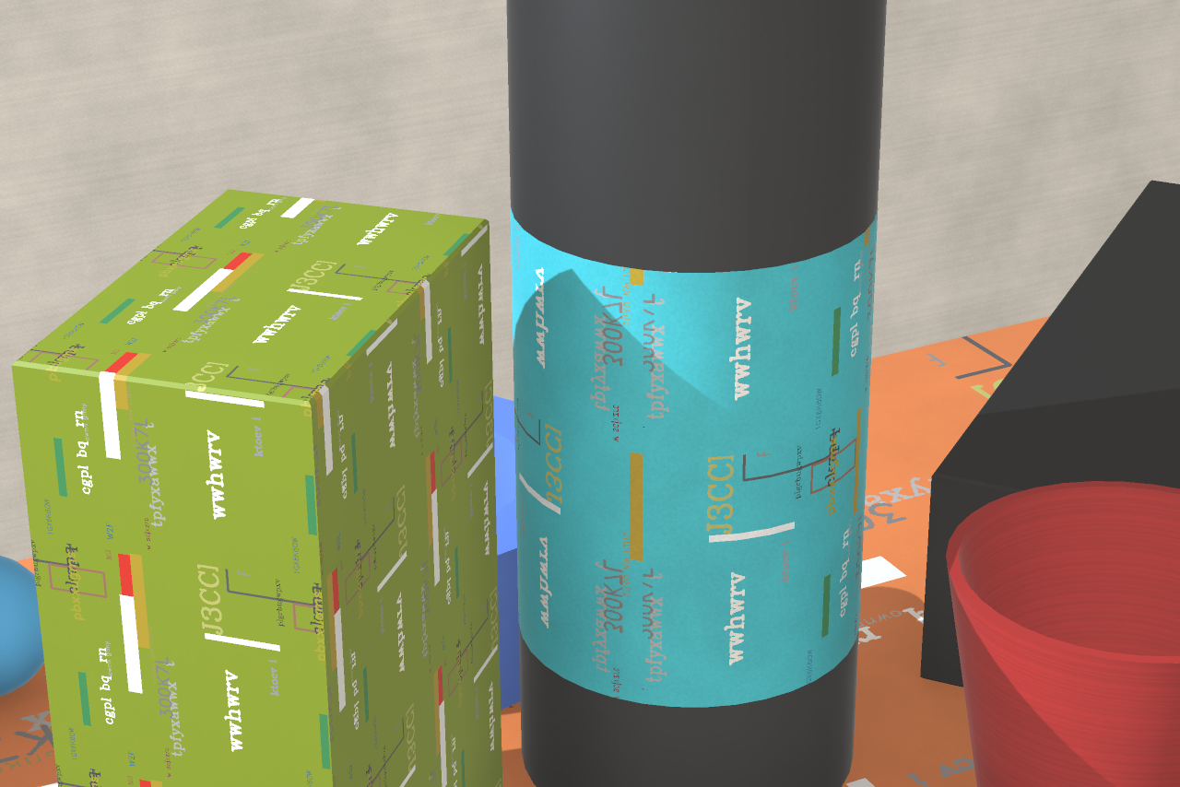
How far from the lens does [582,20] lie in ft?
1.885

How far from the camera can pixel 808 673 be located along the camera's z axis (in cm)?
64.8

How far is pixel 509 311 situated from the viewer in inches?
47.16

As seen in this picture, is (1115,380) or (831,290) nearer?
(831,290)

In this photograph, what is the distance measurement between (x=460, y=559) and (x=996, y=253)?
764 mm

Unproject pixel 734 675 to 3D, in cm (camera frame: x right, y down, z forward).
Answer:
(3.5, 6.9, 63.8)

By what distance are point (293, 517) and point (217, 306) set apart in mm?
56

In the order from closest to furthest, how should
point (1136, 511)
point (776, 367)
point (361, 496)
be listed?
1. point (361, 496)
2. point (776, 367)
3. point (1136, 511)

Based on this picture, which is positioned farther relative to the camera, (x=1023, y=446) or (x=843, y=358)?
(x=1023, y=446)

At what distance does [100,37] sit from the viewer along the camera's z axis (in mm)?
1055

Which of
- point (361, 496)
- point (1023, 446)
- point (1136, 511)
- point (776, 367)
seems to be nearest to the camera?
point (361, 496)

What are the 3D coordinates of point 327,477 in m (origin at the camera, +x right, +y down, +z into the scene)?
(-0.052, 0.017, 0.519)

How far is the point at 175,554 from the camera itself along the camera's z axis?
531 millimetres

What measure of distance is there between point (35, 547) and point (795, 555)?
18.6 centimetres

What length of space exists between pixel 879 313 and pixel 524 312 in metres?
0.696

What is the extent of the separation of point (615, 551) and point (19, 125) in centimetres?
50.8

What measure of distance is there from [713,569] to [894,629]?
142 mm

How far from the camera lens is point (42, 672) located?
733 mm

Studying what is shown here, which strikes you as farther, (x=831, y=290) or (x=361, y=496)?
(x=831, y=290)

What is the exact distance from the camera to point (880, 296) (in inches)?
51.10

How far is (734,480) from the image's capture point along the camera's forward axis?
614mm

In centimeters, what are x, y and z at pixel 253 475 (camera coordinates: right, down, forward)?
(-6.6, 1.6, 51.7)

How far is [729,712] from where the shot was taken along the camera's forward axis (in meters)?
0.642
